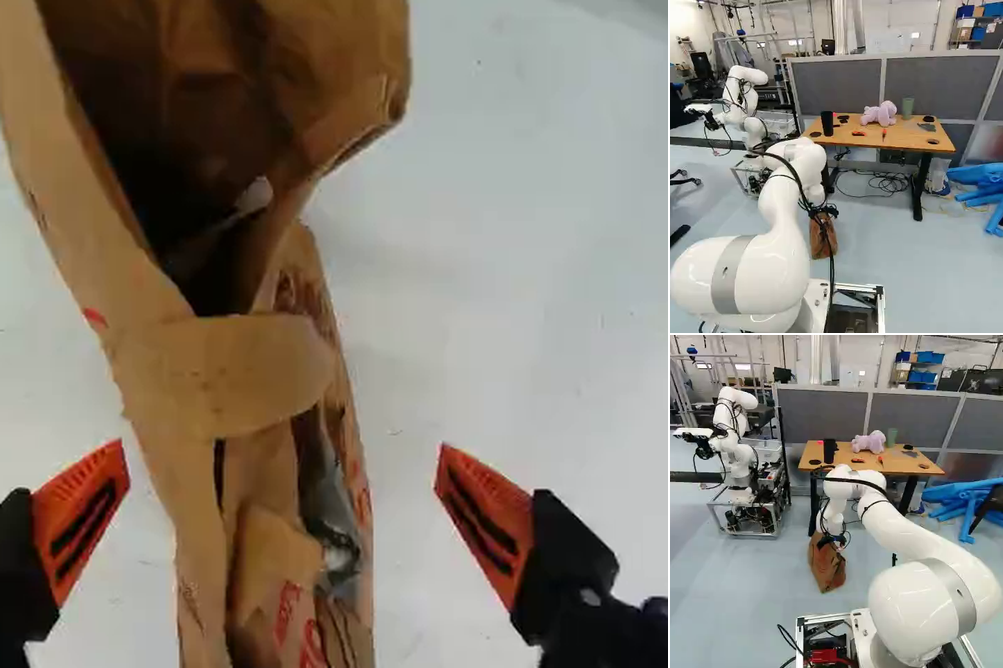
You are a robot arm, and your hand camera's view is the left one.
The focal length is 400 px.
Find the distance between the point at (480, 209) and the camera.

Roughly 0.377m.

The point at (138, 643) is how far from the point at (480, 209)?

Roughly 0.558m.

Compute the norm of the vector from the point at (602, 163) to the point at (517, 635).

Roughly 0.481m.

